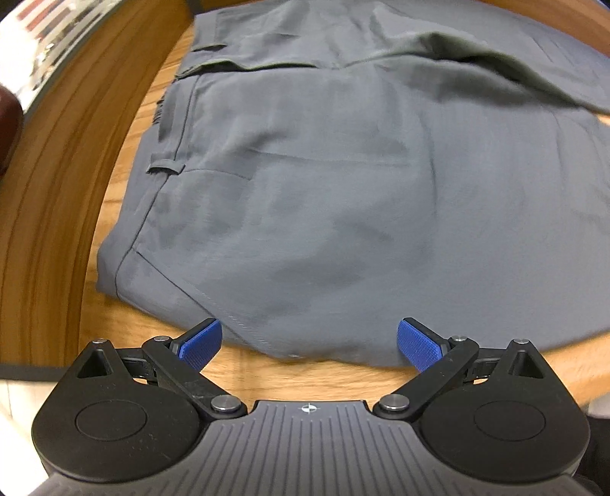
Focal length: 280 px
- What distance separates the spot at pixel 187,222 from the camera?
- 19.5 centimetres.
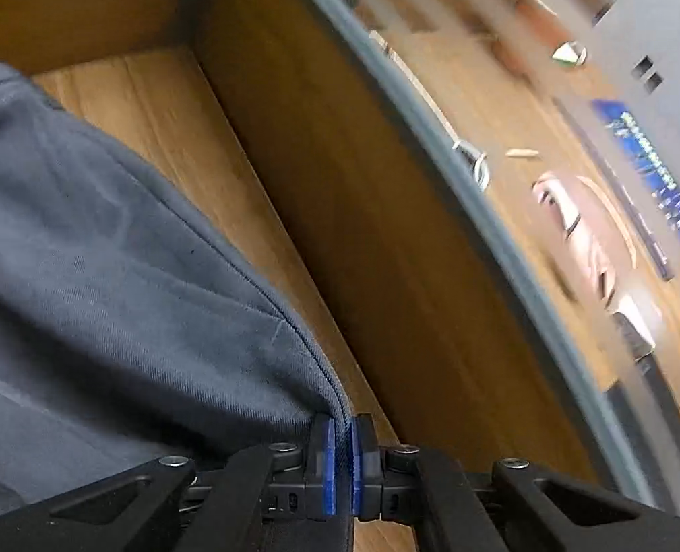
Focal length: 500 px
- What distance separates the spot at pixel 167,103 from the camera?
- 30.4 centimetres.
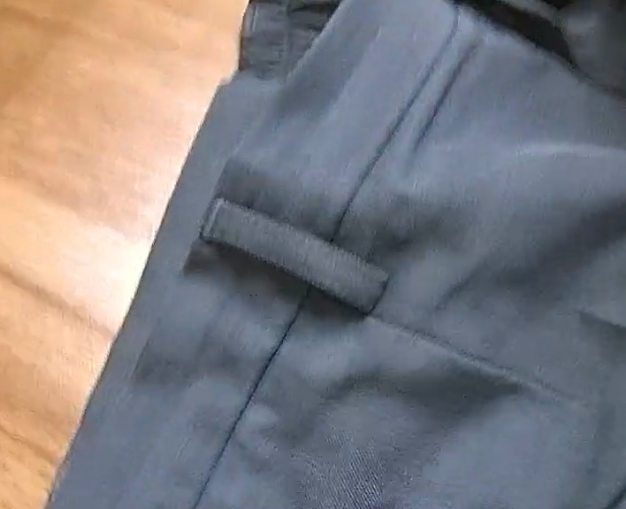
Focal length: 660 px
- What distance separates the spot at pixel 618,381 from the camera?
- 16.8 centimetres.
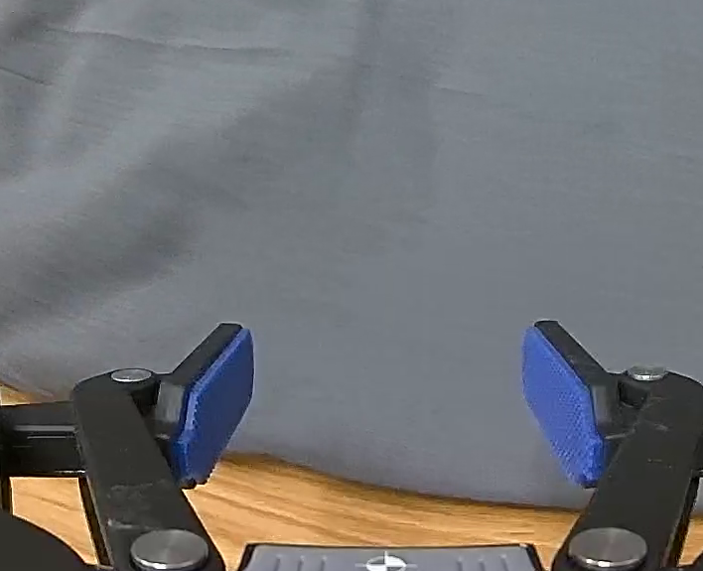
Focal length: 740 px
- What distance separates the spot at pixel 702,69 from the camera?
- 22.9 centimetres.
